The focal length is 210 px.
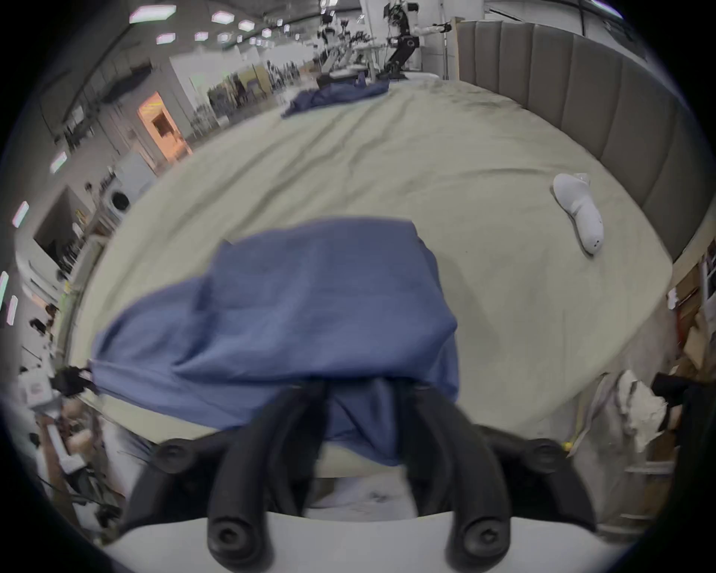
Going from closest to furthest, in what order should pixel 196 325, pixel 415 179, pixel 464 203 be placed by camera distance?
pixel 196 325 < pixel 464 203 < pixel 415 179

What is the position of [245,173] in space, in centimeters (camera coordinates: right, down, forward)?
(-21.2, -21.6, 33.0)

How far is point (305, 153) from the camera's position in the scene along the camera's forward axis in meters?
0.31

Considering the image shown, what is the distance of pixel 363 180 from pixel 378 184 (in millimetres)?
22

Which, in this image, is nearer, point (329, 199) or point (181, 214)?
point (329, 199)

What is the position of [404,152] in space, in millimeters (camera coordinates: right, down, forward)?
(68, -197, 265)

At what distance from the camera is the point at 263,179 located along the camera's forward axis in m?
0.30

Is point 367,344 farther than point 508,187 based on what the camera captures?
No

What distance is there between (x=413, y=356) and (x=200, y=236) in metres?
0.33

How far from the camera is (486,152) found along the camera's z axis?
9.63 inches

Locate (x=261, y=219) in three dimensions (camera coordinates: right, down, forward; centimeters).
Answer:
(-12.0, -8.4, 24.1)

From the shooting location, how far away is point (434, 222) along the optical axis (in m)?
0.19

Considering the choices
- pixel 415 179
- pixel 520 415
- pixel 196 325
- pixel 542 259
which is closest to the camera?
pixel 520 415

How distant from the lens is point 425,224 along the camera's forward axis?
0.632 feet

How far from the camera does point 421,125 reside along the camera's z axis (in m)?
0.31

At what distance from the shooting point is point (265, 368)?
112mm

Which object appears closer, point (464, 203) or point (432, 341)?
point (432, 341)

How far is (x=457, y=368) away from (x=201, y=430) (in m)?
0.22

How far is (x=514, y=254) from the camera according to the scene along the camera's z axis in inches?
6.27

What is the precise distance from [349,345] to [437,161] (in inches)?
10.55

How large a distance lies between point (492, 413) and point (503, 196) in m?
0.22

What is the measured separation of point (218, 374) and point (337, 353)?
86 millimetres

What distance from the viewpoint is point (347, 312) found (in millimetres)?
120
